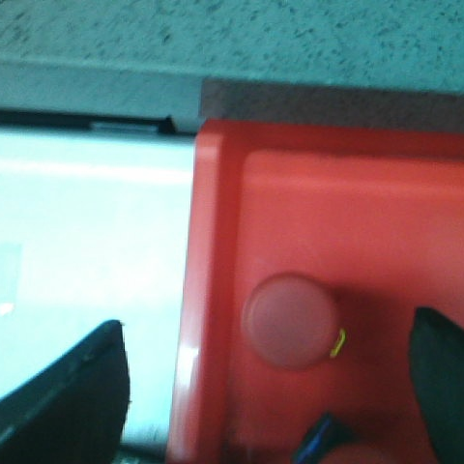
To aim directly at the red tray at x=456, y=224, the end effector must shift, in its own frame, down.
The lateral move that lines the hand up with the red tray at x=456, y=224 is 10.5 cm right.
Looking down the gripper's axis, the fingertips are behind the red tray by 15.5 cm.
